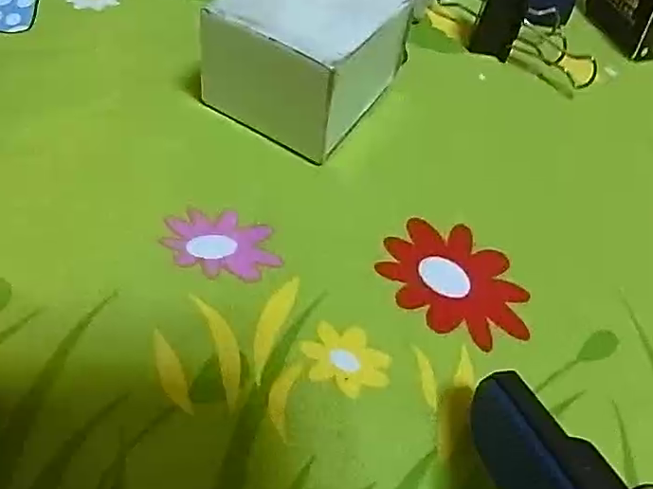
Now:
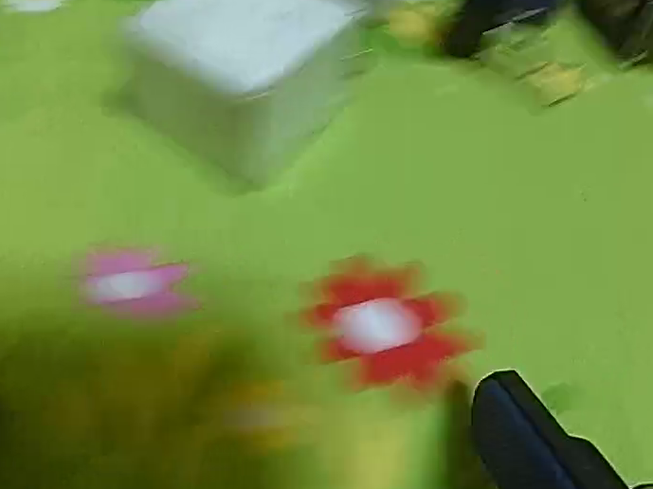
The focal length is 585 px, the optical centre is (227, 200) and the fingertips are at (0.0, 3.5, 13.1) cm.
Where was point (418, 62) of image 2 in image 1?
[449, 55]
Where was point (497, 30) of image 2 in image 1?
[515, 28]
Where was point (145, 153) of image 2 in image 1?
[213, 132]
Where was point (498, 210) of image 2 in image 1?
[533, 181]
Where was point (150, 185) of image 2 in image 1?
[222, 158]
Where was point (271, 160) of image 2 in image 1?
[330, 138]
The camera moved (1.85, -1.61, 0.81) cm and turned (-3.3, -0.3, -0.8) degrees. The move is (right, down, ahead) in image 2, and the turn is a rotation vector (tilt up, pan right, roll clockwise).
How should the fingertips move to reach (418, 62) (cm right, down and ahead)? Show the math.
Match in image 1: (449, 55)
Lens distortion: too large to triangulate
Depth by eye ~ 17.6 cm
Right of the camera ~ 6.1 cm
Down from the camera ~ -4.4 cm
Offset = (right, down, depth) - fingertips = (6.1, -4.4, 17.6) - (0.0, 3.5, 13.1) = (6.1, -7.9, 4.5) cm
Between the fingers? no
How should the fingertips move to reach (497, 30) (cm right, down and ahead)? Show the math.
Match in image 1: (515, 28)
Lens distortion: too large to triangulate
Depth by eye ~ 17.4 cm
Right of the camera ~ 9.0 cm
Down from the camera ~ -5.6 cm
Offset = (right, down, depth) - fingertips = (9.0, -5.6, 17.4) - (0.0, 3.5, 13.1) = (9.0, -9.1, 4.3) cm
Between the fingers? no
